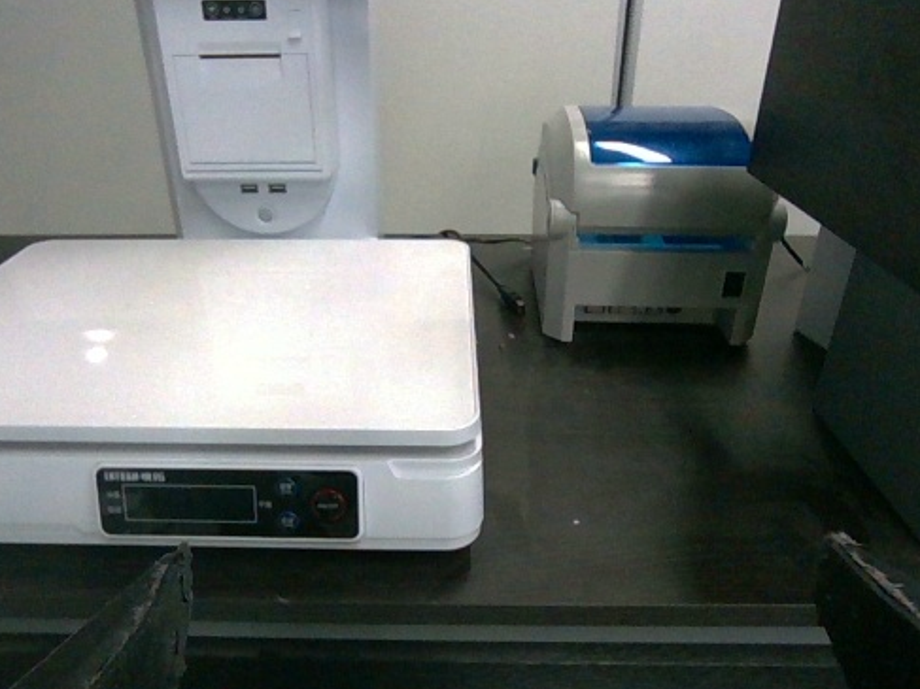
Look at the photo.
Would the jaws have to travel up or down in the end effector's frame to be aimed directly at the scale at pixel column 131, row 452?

down

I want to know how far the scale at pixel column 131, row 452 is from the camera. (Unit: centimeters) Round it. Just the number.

38

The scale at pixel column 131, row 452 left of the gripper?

yes

